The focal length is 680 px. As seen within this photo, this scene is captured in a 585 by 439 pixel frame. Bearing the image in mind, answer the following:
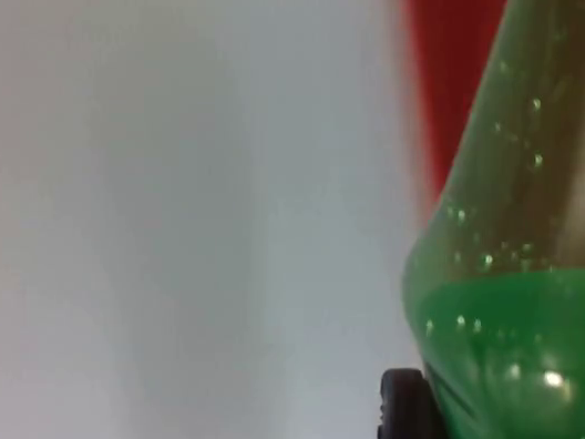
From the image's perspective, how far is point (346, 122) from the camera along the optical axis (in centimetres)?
28.6

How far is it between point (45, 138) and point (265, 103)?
0.087m

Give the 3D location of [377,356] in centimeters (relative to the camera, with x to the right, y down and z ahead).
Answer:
(3.6, 5.8, 28.6)

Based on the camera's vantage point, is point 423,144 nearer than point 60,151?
No

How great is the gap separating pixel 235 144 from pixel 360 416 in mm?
124

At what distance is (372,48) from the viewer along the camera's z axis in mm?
288

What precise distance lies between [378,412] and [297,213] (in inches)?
3.57

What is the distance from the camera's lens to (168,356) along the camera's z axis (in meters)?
0.271

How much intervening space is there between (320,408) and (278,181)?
3.77 inches

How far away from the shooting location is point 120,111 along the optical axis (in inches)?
10.59

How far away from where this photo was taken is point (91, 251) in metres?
0.267

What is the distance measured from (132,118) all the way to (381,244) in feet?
0.376

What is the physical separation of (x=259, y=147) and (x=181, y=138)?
0.032 m

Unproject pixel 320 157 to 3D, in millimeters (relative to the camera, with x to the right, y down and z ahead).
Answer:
(12, -26, 284)

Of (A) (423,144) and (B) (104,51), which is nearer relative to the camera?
(B) (104,51)

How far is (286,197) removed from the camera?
11.06 inches

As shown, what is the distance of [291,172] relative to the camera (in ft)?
0.924

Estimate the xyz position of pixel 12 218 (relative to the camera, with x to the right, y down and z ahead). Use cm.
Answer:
(-10.7, 0.0, 26.2)

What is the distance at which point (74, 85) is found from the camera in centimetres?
26.6

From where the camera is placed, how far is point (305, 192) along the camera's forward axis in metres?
0.282

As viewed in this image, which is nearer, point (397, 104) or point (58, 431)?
point (58, 431)
